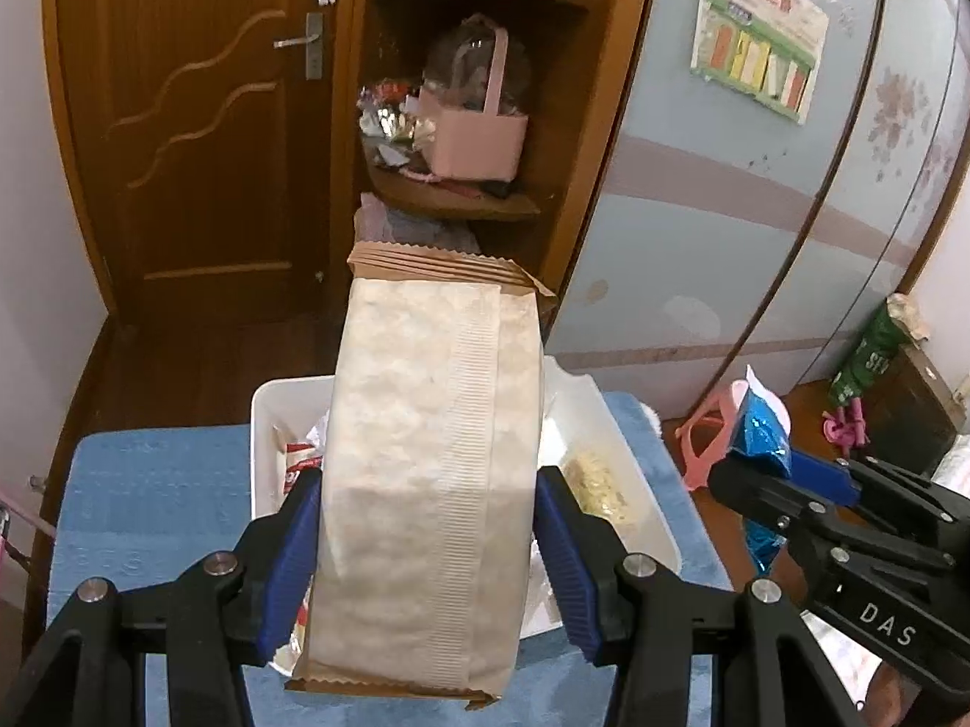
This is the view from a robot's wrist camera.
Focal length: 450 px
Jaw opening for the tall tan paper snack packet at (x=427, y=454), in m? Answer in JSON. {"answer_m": 0.052}
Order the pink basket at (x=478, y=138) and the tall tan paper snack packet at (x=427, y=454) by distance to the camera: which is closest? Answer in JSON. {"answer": "tall tan paper snack packet"}
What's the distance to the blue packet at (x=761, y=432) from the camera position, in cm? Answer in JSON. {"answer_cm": 13.0}
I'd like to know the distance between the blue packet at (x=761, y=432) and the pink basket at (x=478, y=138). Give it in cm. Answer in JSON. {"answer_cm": 77.3}
